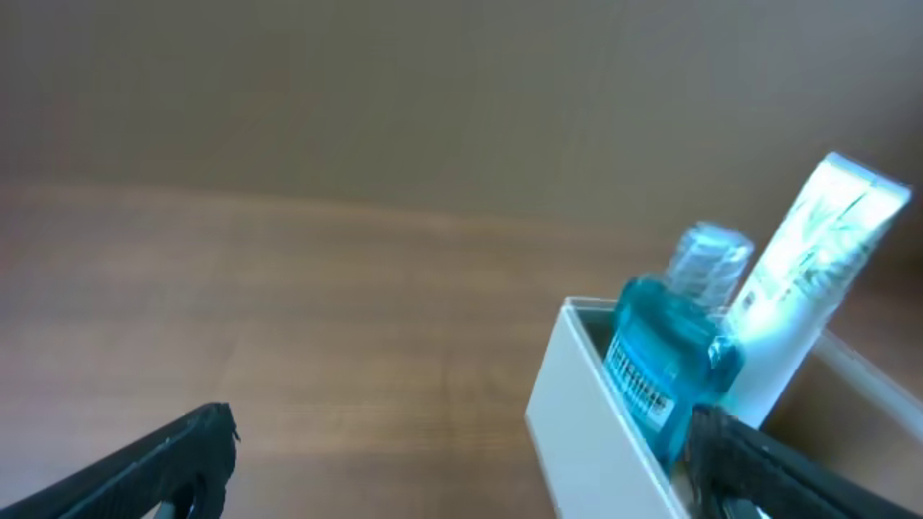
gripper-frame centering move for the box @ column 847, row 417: Right by 0.243 metres / down by 0.145 metres.
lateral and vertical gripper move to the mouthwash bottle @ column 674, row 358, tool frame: Right by 0.107 metres / down by 0.075 metres.
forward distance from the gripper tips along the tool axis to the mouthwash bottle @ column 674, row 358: 0.118 metres.
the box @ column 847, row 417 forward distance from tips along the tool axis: 0.149 metres.
